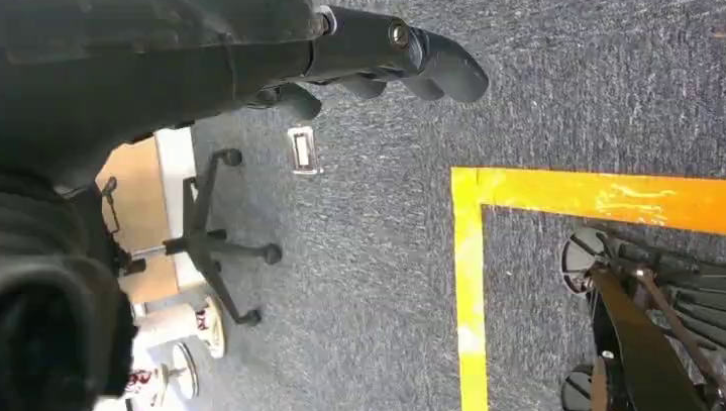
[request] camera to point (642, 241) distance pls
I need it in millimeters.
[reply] 359 mm
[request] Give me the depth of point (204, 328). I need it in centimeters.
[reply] 80.8 cm
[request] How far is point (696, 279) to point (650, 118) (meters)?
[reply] 0.131 m
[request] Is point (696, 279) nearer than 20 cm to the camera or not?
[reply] no
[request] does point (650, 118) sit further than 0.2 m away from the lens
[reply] yes
